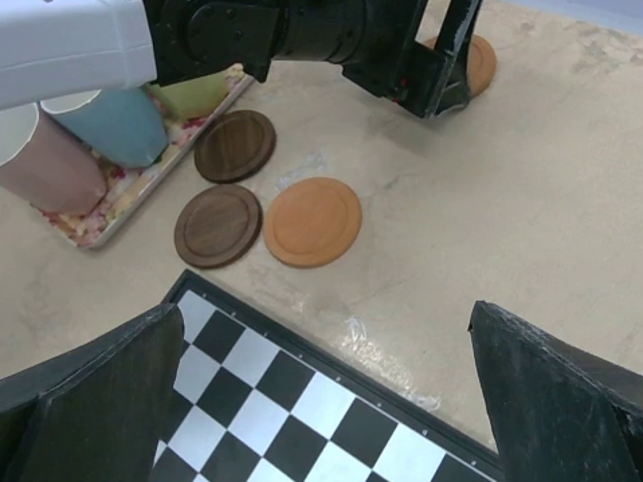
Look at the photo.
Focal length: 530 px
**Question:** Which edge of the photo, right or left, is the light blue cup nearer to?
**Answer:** left

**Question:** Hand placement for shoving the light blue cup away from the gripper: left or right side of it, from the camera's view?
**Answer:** right

